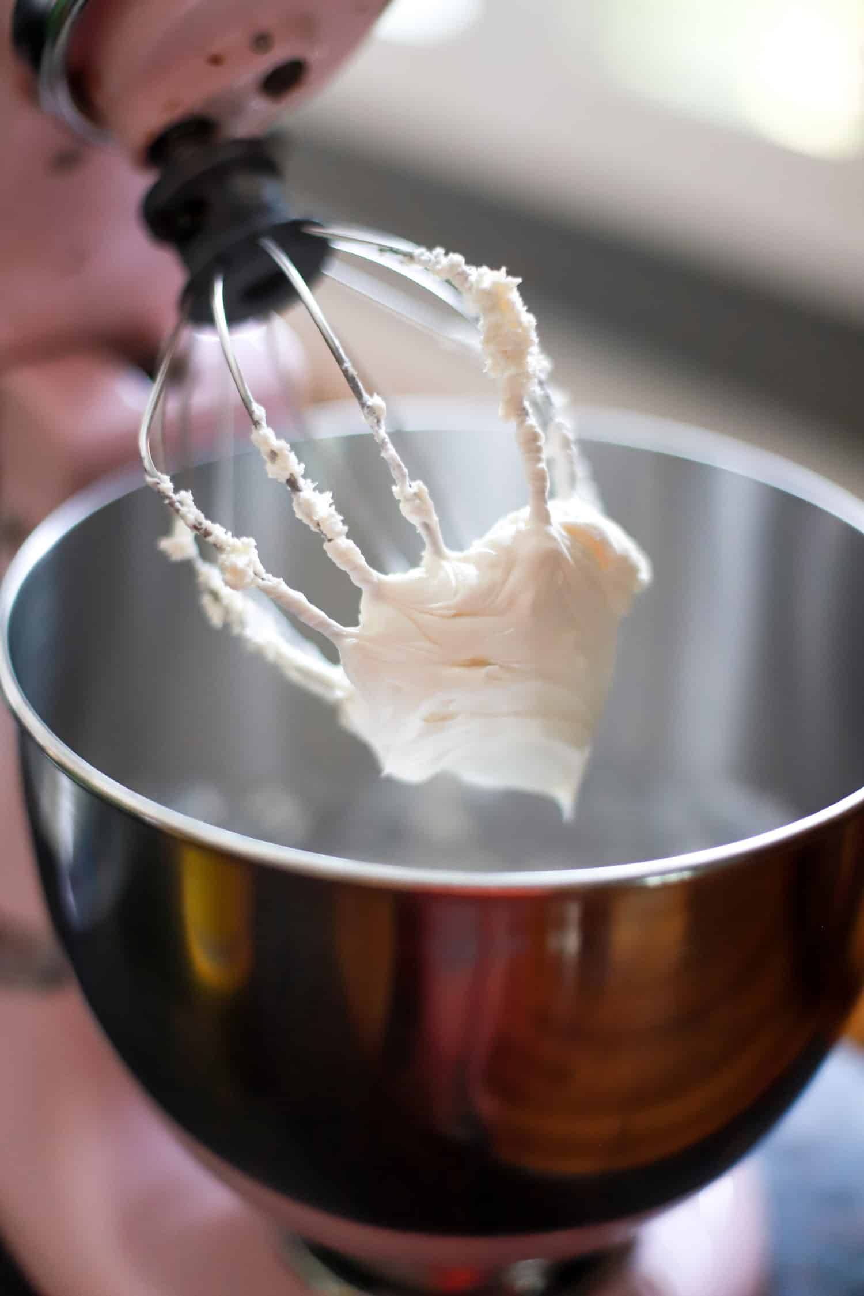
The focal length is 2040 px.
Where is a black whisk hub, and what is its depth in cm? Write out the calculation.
Location: (231, 227)
Edge pixels: (188, 144), (275, 310)
Size in the image = √((275 − 188)² + (310 − 144)²) = 187 px
Actual size ≈ 4.1 cm
Depth = focal length × actual size / size in the image = 2040 × 4.1 / 187 = 44.7 cm
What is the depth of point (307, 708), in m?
0.567
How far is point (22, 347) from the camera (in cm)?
50.9
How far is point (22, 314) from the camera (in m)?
0.501
